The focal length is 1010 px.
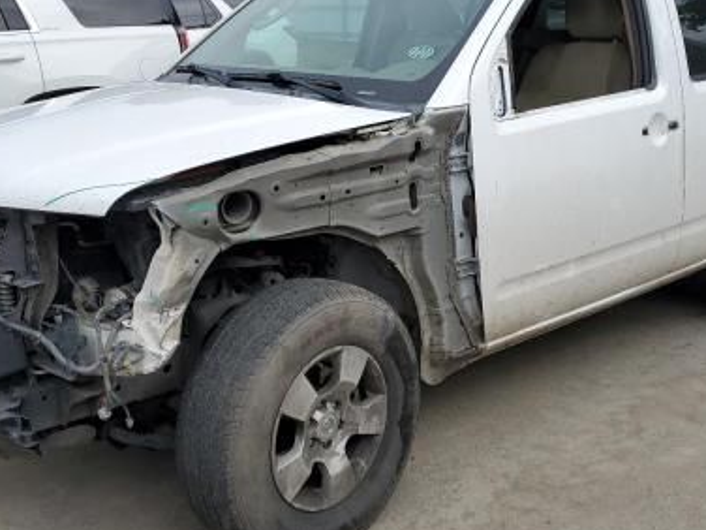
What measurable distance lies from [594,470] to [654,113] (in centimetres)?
142

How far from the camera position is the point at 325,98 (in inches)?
135

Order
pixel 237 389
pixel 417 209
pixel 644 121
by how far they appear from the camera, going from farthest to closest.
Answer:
pixel 644 121, pixel 417 209, pixel 237 389

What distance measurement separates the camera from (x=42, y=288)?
115 inches

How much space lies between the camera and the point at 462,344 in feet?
11.5

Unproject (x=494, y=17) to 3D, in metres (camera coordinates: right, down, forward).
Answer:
(0.50, -0.86, 3.51)

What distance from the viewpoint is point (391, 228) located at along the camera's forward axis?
10.5ft

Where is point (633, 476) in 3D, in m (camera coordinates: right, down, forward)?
(0.99, 0.74, 3.58)

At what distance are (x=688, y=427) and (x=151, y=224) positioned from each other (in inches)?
90.4

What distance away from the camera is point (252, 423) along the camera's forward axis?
2766 millimetres

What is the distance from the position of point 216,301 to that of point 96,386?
0.46m

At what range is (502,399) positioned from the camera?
4.28m

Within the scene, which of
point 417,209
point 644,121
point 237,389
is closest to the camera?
point 237,389

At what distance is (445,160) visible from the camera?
331 cm

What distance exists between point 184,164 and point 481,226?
1108 mm

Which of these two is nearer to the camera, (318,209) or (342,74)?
(318,209)

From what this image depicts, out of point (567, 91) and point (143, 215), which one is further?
point (567, 91)

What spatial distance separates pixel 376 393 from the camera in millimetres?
3162

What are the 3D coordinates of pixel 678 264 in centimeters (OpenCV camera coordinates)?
(141, 0, 436)

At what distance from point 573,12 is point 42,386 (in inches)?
107

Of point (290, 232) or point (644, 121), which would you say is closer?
point (290, 232)

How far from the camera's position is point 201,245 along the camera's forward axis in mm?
2722

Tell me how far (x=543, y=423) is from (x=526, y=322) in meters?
0.54
